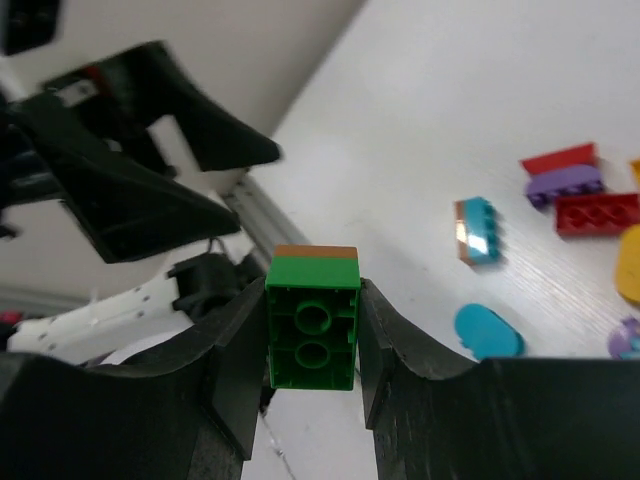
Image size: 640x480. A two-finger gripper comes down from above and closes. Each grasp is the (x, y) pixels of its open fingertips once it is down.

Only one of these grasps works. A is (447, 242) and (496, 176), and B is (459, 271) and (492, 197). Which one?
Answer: B

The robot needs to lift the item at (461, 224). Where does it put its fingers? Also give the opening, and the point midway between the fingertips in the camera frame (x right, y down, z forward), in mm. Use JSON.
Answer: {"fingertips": [[454, 239], [507, 228]], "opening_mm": 55, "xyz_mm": [159, -3, 414]}

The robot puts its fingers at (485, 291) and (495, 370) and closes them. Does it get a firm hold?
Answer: Yes

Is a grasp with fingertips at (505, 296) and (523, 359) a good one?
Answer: No

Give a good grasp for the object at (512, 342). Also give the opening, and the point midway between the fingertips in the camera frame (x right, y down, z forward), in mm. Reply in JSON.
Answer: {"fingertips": [[487, 296], [495, 364]], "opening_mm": 65, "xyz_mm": [158, 90, 380]}

